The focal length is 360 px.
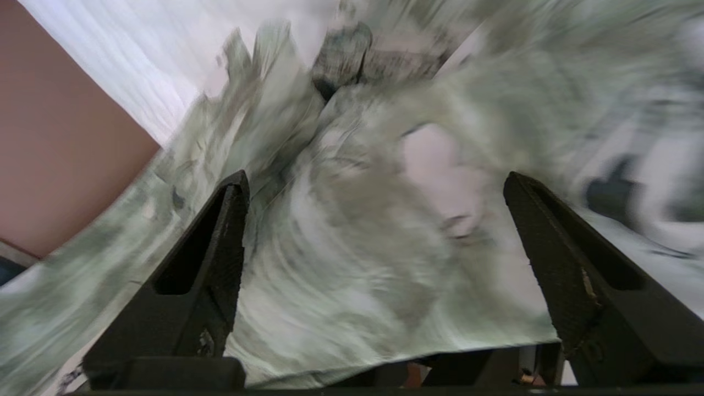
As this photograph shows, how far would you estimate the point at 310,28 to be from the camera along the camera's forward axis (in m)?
0.25

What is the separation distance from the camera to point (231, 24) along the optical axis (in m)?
0.31
